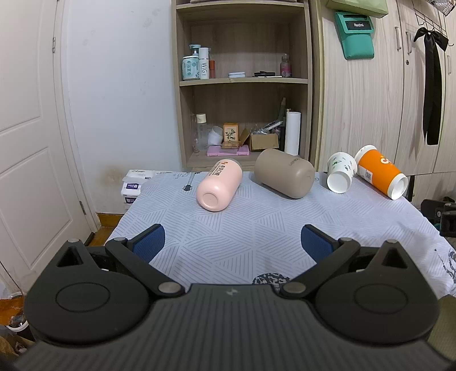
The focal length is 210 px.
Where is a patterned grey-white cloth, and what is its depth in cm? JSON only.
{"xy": [256, 228], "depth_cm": 31.9}
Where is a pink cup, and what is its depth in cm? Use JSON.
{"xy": [219, 185], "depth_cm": 34.1}
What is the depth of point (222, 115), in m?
0.989
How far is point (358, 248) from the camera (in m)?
0.079
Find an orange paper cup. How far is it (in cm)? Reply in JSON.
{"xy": [380, 174], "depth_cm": 37.6}
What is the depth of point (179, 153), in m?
1.151
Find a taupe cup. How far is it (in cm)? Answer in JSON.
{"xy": [284, 177], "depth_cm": 37.1}
